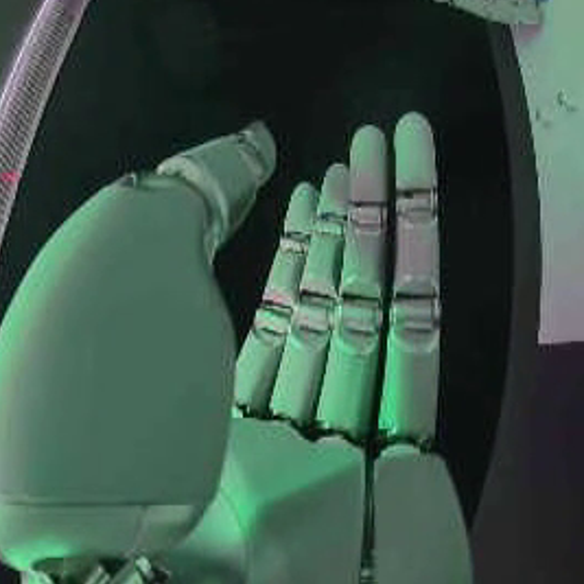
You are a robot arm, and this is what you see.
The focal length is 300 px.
Q1. Camera distance of the spot at pixel column 27, row 79?
A1. 36.1 in

Q2. What's the range from the camera to the spot at pixel column 14, row 84?
A2. 33.8 in

Q3. So how far away from us is the spot at pixel column 1, row 86 in this picture?
A3. 31.8 in

Q4. How far away does the spot at pixel column 38, row 75 sit from the point where this was shot?
A4. 38.0 in

